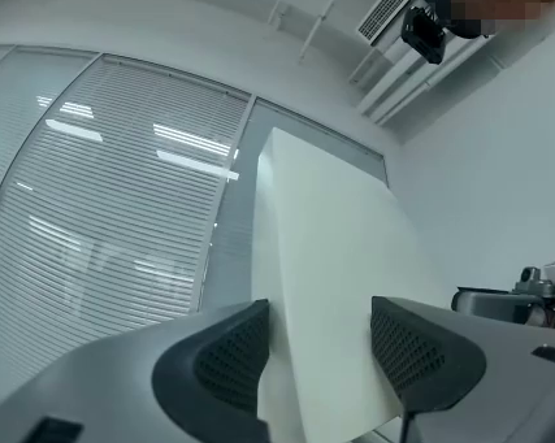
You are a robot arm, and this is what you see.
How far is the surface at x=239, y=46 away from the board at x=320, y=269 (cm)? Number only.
190.6
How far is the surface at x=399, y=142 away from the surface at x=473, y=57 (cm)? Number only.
111.3
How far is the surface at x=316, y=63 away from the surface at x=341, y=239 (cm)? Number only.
219.3
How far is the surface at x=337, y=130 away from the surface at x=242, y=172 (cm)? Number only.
80.0
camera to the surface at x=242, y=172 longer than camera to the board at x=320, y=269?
Yes
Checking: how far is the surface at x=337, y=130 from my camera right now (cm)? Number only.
128.8
